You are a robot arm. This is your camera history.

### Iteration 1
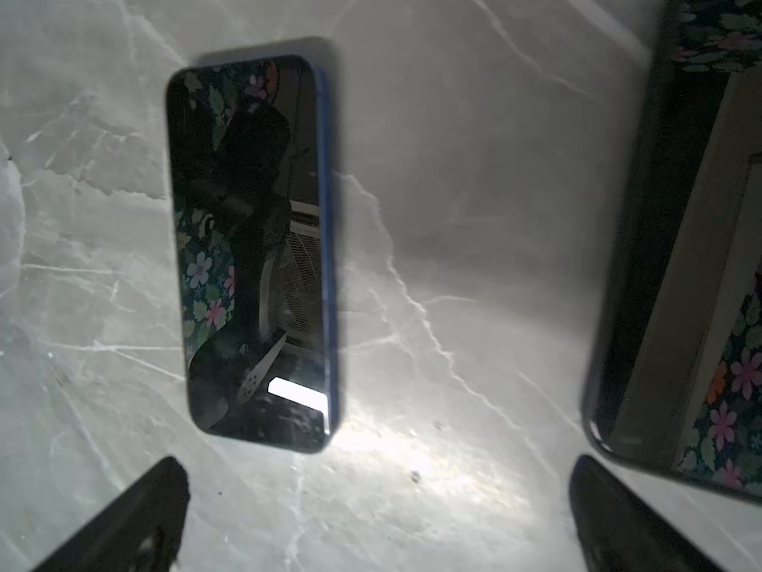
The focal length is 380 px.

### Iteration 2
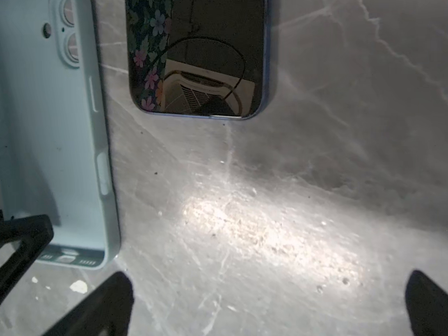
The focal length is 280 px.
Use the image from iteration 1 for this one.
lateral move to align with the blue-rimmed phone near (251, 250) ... left: 4.7 cm
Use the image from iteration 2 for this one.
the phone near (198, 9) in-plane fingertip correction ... left: 2.9 cm, up: 7.6 cm

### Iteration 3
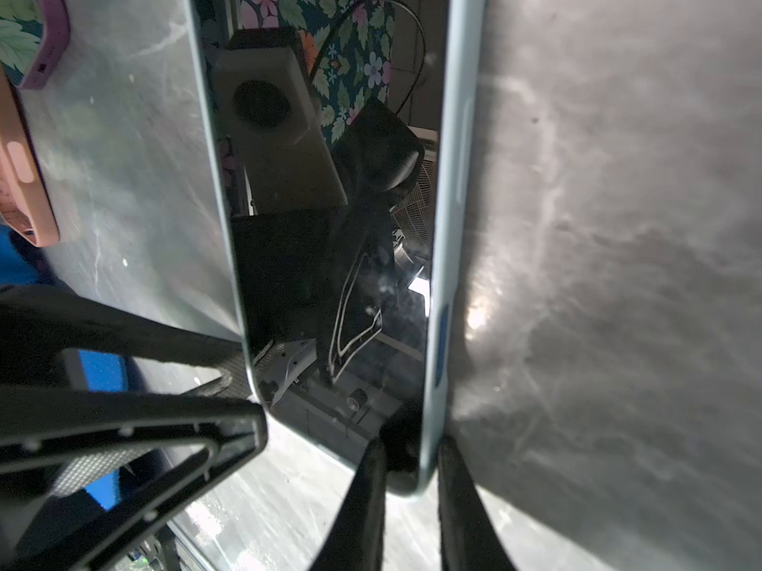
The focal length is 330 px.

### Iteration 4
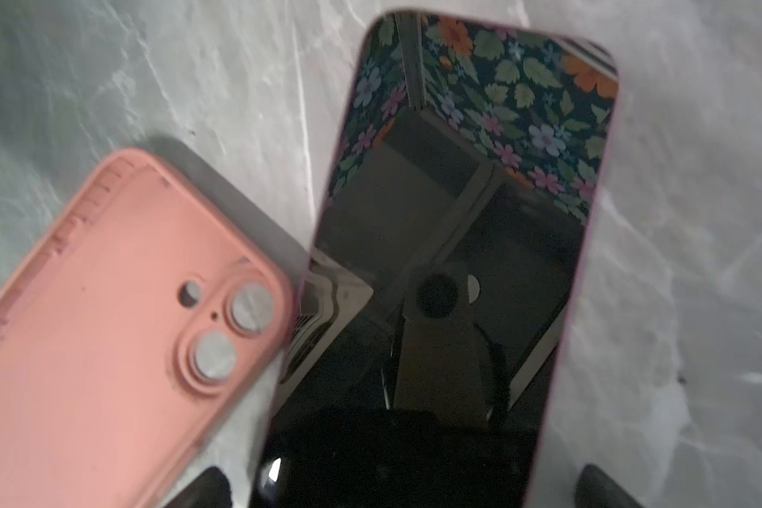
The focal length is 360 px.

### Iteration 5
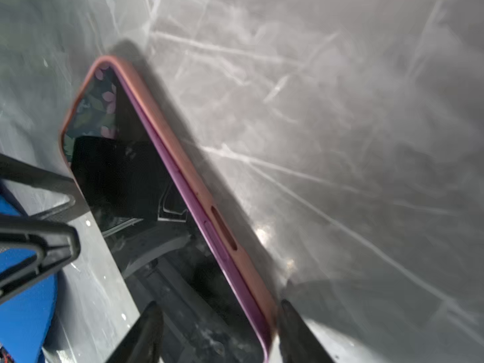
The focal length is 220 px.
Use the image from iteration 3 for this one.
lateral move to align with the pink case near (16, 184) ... left: 22.7 cm
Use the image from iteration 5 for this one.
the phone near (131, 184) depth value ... 11.2 cm
